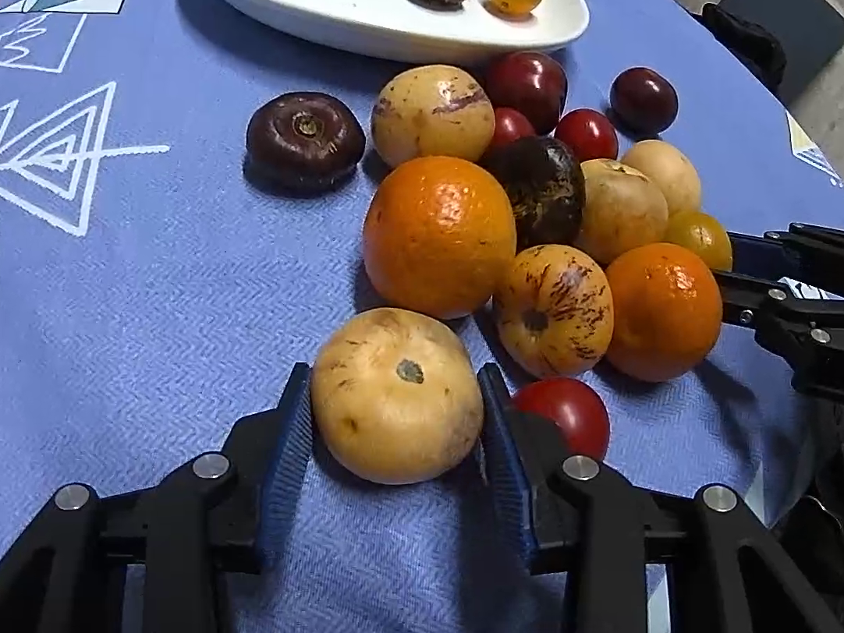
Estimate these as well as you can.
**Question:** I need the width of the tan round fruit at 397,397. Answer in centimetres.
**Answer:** Approximately 3.9 centimetres.

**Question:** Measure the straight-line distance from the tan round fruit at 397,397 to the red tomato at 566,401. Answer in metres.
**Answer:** Looks like 0.044 metres.

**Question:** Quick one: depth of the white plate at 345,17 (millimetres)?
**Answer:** Estimated at 181 millimetres.

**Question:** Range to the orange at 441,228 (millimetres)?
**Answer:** 123 millimetres, roughly.

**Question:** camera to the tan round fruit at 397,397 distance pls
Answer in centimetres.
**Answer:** Estimated at 10.1 centimetres.

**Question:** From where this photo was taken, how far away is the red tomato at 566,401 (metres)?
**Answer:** About 0.111 metres.

